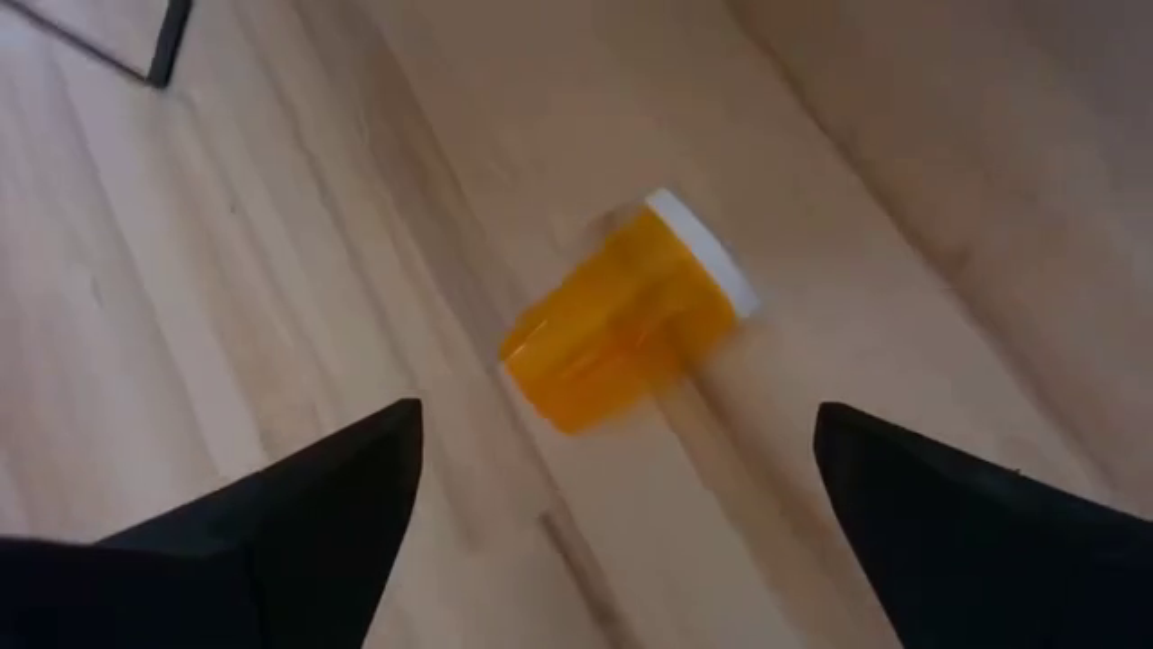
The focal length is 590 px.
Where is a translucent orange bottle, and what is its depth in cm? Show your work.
Pixel: (651, 303)
Edges: (535, 405), (715, 240)
Size in the image = sqrt((715 - 535)^2 + (405 - 240)^2) = 244 px
Physical size: about 6.7 cm
Distance = focal length * physical size / size in the image = 590 * 6.7 / 244 = 16.2 cm
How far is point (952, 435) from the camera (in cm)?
17.0
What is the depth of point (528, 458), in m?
0.20
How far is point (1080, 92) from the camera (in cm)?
17.4
